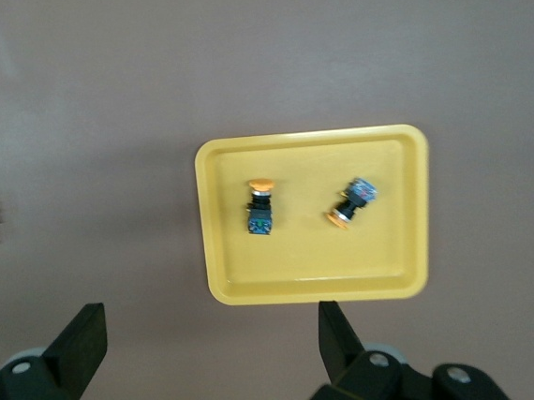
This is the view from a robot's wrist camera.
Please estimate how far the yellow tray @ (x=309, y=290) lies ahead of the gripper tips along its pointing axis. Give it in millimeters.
about 385 mm
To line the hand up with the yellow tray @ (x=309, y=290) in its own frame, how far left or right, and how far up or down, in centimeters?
12.9 cm to the right, then 16.5 cm down
